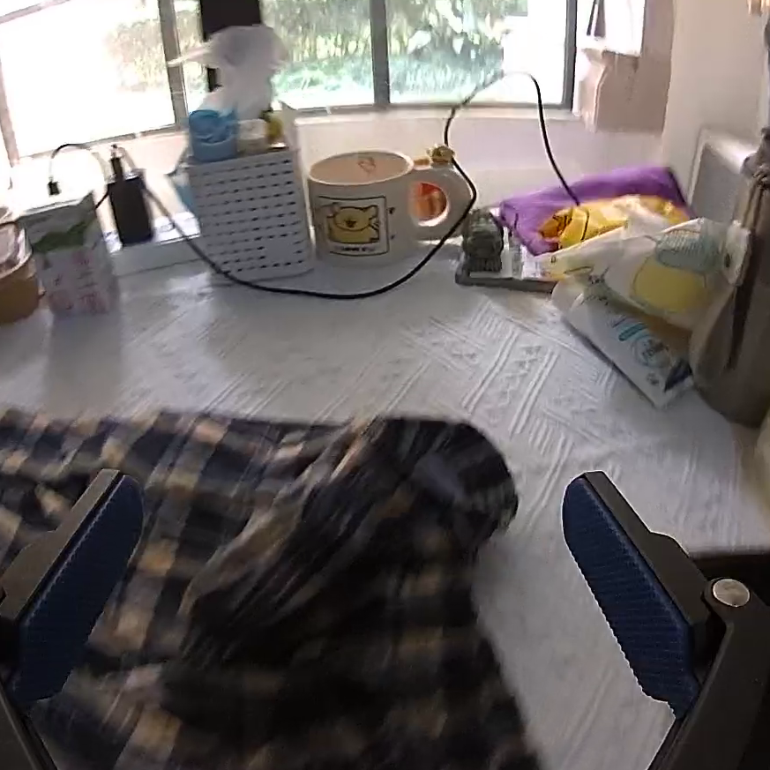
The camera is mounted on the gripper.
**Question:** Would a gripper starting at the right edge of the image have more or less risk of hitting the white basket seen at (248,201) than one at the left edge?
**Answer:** Less.

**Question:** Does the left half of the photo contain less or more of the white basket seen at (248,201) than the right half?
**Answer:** More.

